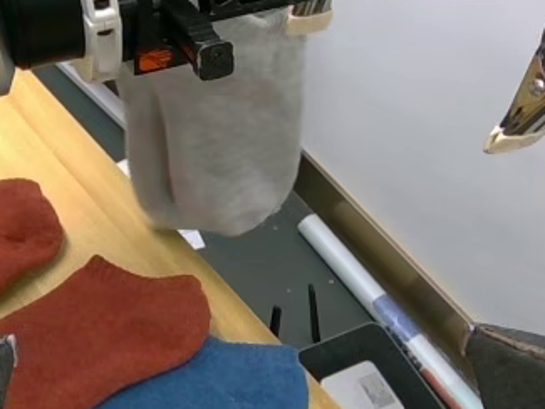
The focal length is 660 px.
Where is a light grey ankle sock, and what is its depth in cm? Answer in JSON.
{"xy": [215, 133], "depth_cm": 33.1}
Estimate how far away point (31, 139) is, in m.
0.465
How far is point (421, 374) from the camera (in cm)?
111.0
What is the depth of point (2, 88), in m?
0.209
